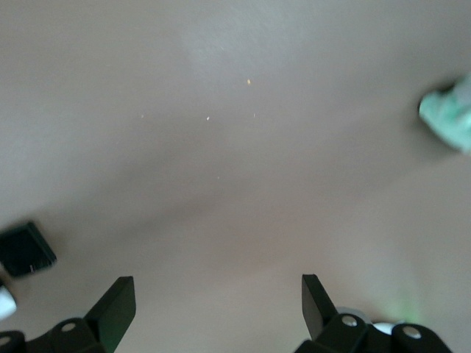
From the hand camera's perspective, the green plush toy is offset from the gripper centerline by 130mm up.
In the photo, the green plush toy is found to the right of the gripper.
The axial distance from the jaws to the green plush toy is 277mm.
